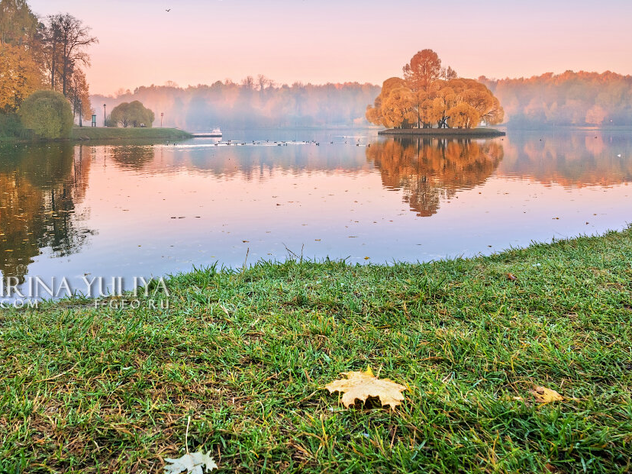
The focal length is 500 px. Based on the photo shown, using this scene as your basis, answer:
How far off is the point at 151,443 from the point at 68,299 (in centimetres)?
285

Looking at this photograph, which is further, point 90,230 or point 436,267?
point 90,230

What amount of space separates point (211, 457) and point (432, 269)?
3909 millimetres

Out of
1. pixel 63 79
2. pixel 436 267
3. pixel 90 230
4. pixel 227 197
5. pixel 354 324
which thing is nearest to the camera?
pixel 354 324

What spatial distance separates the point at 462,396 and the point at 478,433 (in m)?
0.25

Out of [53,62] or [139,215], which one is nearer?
[139,215]

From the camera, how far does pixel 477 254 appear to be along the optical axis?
772 centimetres

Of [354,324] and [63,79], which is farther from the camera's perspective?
[63,79]

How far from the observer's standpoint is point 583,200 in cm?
1391

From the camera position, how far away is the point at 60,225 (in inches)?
360

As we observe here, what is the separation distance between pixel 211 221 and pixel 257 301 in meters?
6.42

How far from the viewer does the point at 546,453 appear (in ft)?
6.48

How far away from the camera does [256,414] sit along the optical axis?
2180 millimetres

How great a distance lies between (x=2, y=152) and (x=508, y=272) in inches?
1272

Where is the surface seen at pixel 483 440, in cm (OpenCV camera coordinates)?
(64, 78, 205)

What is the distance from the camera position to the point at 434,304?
3795 mm

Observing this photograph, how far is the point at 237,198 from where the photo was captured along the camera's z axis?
13.4 meters

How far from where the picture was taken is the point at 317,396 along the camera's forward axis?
2.36 m

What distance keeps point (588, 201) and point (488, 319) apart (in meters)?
12.0

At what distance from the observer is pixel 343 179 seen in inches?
717

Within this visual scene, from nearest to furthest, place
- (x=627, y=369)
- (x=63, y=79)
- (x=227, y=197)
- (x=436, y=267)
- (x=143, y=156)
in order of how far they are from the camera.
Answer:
(x=627, y=369), (x=436, y=267), (x=227, y=197), (x=143, y=156), (x=63, y=79)

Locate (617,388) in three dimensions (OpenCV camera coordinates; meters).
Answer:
(1.38, 0.70, 2.50)

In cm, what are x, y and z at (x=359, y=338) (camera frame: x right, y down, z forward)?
(25, 60, 306)
